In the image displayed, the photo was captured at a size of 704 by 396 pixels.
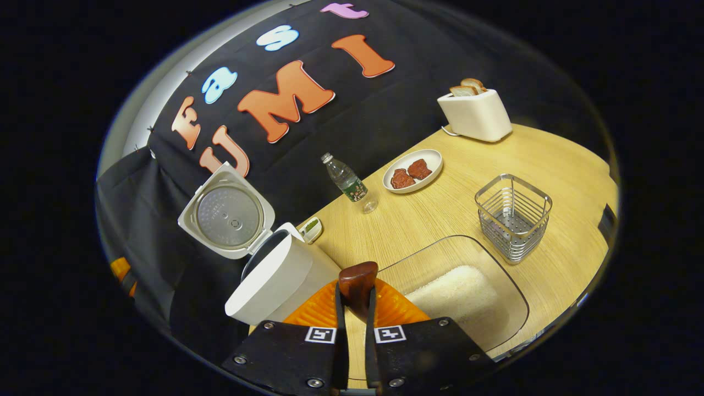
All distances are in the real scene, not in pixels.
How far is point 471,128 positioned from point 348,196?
441 millimetres

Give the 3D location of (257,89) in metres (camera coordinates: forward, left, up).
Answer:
(0.529, 0.424, 0.558)

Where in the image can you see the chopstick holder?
(512, 216)

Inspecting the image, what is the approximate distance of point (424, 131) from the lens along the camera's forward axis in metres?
0.701

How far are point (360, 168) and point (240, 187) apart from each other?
53.4 cm

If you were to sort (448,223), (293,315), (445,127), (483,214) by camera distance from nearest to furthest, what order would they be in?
(293,315)
(483,214)
(448,223)
(445,127)

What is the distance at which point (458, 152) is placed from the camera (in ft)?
1.518

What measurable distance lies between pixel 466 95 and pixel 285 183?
843mm

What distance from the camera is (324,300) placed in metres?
0.098

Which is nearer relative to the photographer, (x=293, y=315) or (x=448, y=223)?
(x=293, y=315)

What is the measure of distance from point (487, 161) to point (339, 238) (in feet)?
1.598

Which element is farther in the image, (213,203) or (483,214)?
(213,203)

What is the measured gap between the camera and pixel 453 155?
1.541 ft

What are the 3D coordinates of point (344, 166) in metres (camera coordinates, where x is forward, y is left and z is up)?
(0.466, 0.026, 0.109)

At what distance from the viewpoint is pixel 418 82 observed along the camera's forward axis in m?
0.570

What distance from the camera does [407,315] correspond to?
0.077m

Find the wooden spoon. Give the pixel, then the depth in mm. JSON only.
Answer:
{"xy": [357, 280], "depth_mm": 106}

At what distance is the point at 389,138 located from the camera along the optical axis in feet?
2.363

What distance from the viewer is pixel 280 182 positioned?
0.806m
